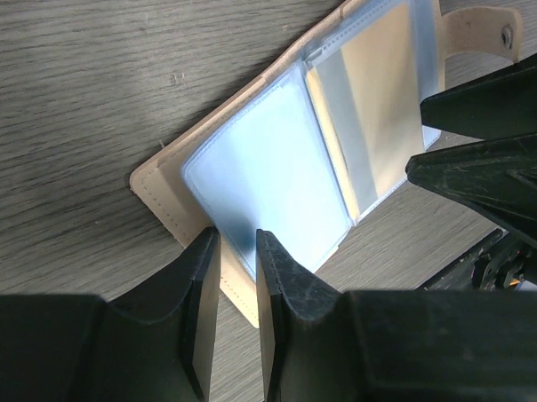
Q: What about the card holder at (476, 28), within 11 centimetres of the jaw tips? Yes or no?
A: no
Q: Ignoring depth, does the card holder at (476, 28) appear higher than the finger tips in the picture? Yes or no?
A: yes
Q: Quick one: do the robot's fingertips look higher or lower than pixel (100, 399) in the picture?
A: higher
